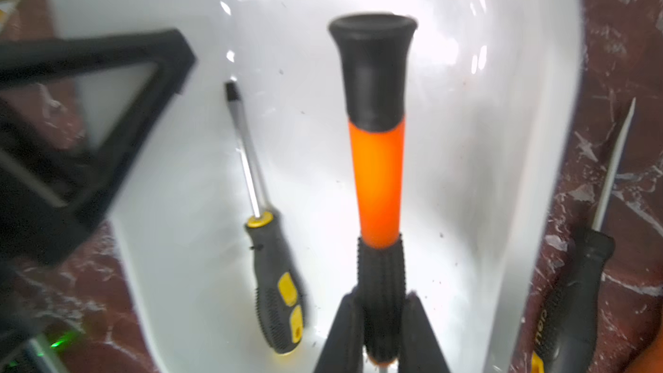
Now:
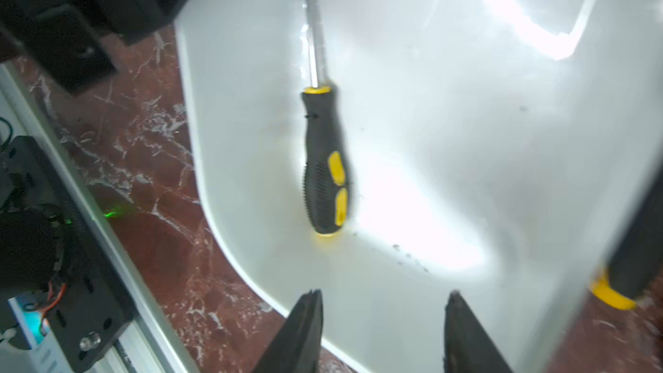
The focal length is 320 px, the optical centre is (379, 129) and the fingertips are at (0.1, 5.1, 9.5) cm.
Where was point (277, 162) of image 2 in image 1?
[231, 285]
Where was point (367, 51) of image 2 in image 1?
[303, 176]
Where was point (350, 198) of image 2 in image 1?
[306, 311]
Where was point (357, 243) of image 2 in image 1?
[316, 353]
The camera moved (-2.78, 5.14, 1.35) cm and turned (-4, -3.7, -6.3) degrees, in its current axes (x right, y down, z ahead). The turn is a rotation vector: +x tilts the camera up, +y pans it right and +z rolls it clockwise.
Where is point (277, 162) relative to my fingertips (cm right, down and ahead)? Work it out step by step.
Same point in image 1: (231, 285)
Lens distortion: small, but non-square pixels can throw off triangulation
Depth ≈ 18.6 cm
Right of the camera = (x - centre x) · depth / focal length = (277 - 379) · 18.6 / 320 = -5.9 cm
Down from the camera = (y - centre y) · depth / focal length = (162 - 129) · 18.6 / 320 = 1.9 cm
From the fingertips = (right, down, depth) - fingertips = (-5.9, 1.9, 18.6) - (0.1, 5.1, 9.5) = (-6.0, -3.2, 9.1) cm
Would the fingertips close on that exact spot? no
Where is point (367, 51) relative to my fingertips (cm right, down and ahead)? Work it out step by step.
Same point in image 1: (303, 176)
Lens distortion: small, but non-square pixels can throw off triangulation
Depth ≈ 17.0 cm
Right of the camera ≈ -0.6 cm
Down from the camera ≈ -3.8 cm
From the fingertips = (right, down, depth) - fingertips = (-0.6, -3.8, 17.0) - (0.1, 5.1, 9.5) = (-0.7, -8.9, 7.5) cm
Would the fingertips close on that exact spot? no
